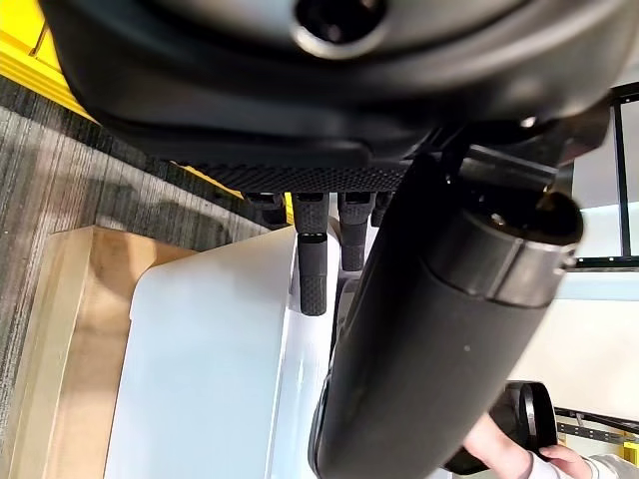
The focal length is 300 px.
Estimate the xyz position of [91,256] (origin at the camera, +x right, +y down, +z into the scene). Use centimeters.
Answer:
(-28.9, 0.7, 36.1)

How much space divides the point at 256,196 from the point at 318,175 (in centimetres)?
4.3

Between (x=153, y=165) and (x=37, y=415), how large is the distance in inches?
15.92

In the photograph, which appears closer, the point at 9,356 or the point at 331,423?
the point at 331,423

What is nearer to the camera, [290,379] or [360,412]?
[360,412]

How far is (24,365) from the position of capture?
0.401m

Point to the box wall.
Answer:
(209,368)

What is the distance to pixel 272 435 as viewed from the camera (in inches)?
7.87

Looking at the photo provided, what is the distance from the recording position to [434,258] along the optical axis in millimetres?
62

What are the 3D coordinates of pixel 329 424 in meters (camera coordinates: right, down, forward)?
(-0.001, 0.061, 0.108)

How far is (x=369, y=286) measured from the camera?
0.261 feet

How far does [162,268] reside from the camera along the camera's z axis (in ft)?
1.186

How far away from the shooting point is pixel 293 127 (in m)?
0.048

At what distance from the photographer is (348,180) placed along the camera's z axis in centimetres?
7.9

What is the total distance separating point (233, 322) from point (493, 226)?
9.30 inches

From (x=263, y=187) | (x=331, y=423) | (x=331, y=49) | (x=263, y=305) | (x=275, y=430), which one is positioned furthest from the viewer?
(x=263, y=305)

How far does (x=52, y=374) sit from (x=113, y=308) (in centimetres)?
10.5

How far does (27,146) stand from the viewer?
1.358 ft
